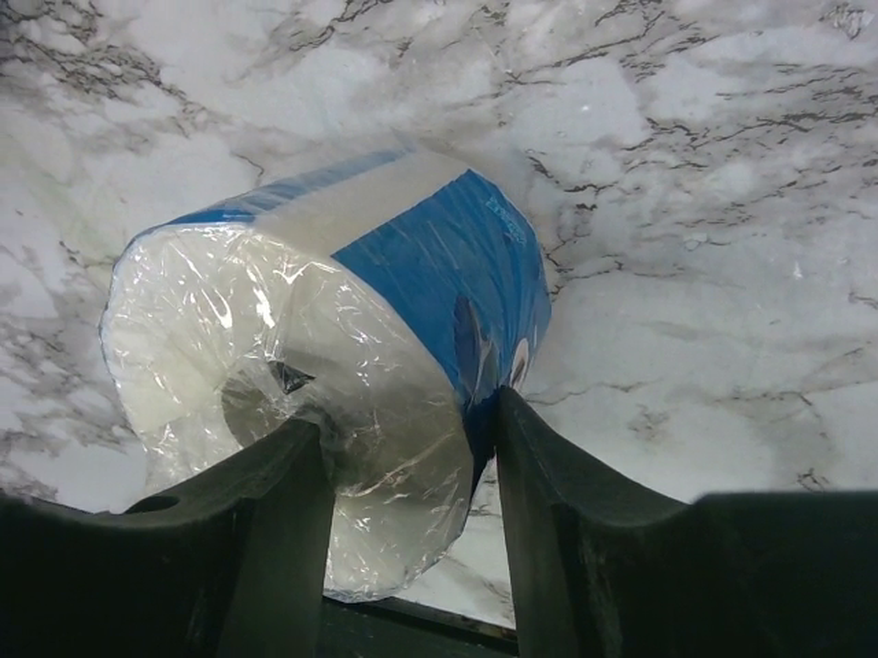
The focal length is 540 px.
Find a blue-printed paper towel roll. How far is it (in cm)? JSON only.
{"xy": [364, 294], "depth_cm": 11.0}
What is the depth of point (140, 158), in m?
0.257
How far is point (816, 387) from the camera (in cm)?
18.3
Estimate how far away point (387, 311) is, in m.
0.110
